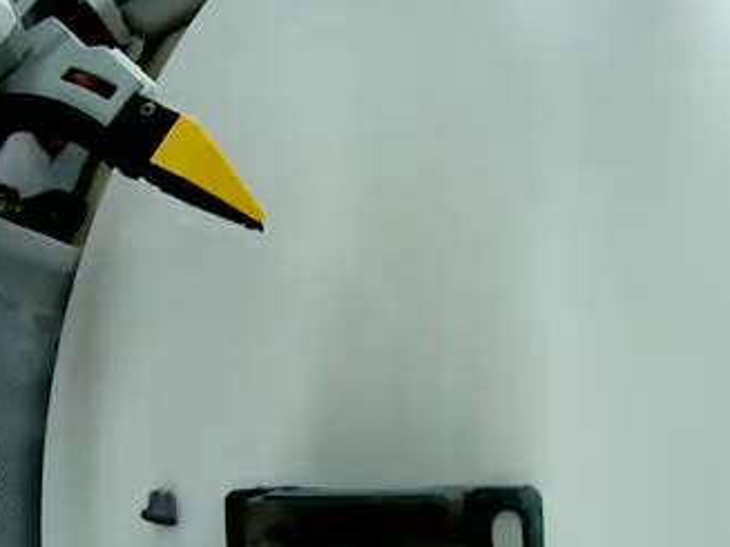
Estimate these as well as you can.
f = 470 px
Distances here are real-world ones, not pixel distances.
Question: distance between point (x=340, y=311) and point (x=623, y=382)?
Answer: 5.1 inches

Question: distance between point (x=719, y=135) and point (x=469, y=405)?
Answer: 8.5 inches

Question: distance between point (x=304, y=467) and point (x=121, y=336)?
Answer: 5.3 inches

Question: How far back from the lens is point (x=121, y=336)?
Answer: 9.6 inches

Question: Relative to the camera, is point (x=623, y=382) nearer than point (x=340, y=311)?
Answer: yep

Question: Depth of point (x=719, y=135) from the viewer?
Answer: 8.4 inches

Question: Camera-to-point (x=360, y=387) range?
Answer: 7.8 inches

